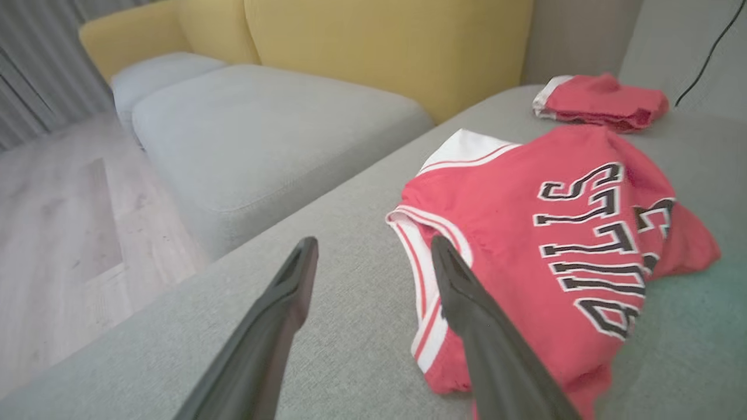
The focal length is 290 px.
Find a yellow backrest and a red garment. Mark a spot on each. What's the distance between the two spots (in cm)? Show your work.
Yellow backrest: pixel (432, 50), depth ≈ 65.5 cm
Red garment: pixel (553, 209), depth ≈ 23.9 cm
Gap in the image plane ≈ 39.0 cm
Depth gap = 65.5 - 23.9 = 41.6 cm
Distance = sqrt(gap in the image plane^2 + depth gap^2) = sqrt(39.0^2 + 41.6^2) = 57.0 cm
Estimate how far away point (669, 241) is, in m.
0.223
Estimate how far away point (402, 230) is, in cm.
29.7
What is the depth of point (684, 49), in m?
0.715
